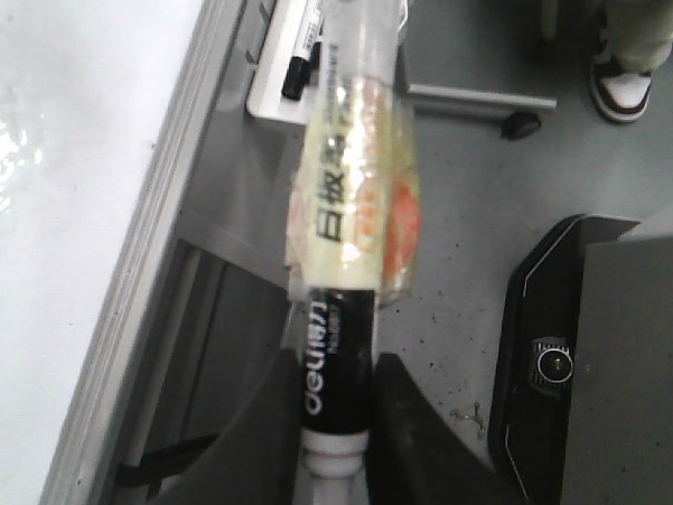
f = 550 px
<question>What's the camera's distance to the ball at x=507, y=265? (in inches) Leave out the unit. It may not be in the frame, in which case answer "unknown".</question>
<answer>unknown</answer>
